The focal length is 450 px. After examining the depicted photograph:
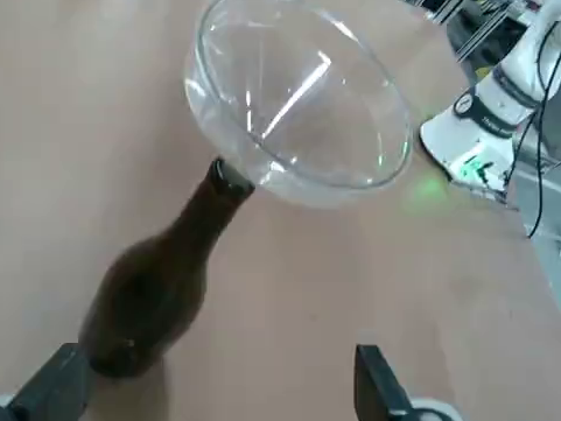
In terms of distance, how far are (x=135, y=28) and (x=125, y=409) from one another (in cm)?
58.9

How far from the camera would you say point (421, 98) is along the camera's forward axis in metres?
1.087

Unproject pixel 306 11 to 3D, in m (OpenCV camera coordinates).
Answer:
(0.014, -0.110, 0.249)

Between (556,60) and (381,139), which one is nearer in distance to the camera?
(381,139)

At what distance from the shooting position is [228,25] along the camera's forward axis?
0.216 meters

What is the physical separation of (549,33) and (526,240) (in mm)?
405

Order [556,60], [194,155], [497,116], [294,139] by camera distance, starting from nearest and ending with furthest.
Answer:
1. [294,139]
2. [194,155]
3. [556,60]
4. [497,116]

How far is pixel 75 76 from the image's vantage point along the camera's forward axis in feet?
2.018

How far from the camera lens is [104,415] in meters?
0.416

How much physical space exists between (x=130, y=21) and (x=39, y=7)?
0.462ft

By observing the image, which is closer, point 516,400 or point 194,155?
point 194,155

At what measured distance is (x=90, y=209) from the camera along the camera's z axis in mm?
520

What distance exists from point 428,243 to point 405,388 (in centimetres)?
27.6

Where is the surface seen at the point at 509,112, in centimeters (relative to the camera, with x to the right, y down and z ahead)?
(42.1, -18.1, 86.0)

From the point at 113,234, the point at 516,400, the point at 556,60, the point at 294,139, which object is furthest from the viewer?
the point at 556,60

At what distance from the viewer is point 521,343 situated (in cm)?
77.1

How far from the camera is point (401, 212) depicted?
80.5 cm

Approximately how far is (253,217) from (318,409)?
10.22 inches

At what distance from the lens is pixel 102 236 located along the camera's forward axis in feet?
1.670

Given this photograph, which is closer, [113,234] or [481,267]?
[113,234]

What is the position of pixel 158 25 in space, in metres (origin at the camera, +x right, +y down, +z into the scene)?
(-0.212, -0.322, 0.765)

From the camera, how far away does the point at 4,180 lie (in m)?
0.486
